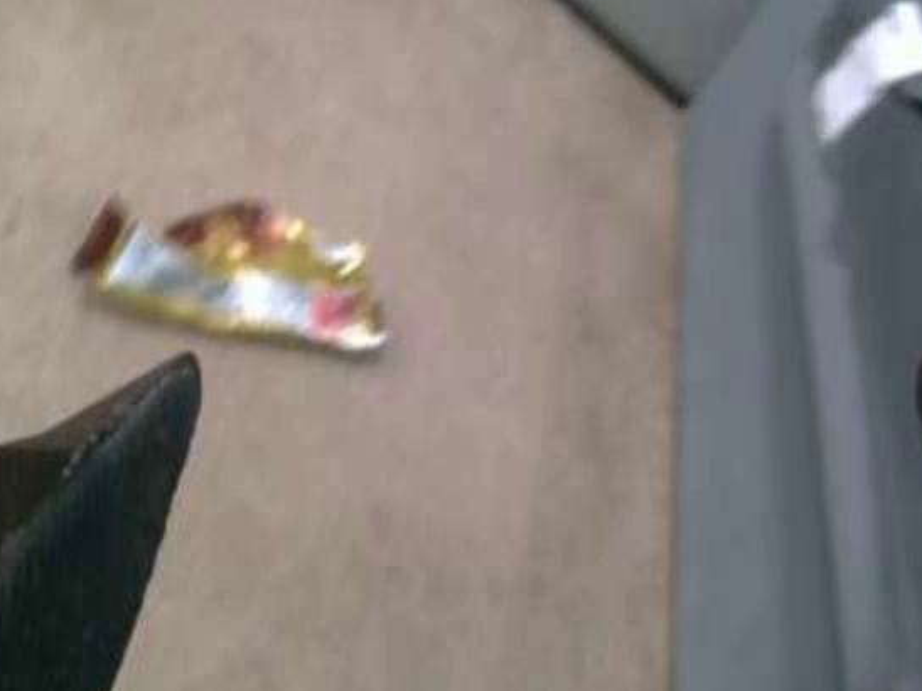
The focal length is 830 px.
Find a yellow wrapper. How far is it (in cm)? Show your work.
Pixel: (235, 278)
Edges: (81, 245), (373, 287)
Span in pixels = √((373 − 81)² + (287 − 245)²) = 295 px
True span ≈ 21.0 cm
Depth = focal length × true span / span in pixels = 830 × 21.0 / 295 = 59.1 cm
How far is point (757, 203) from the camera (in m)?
0.750
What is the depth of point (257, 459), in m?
0.555
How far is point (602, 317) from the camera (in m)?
0.841
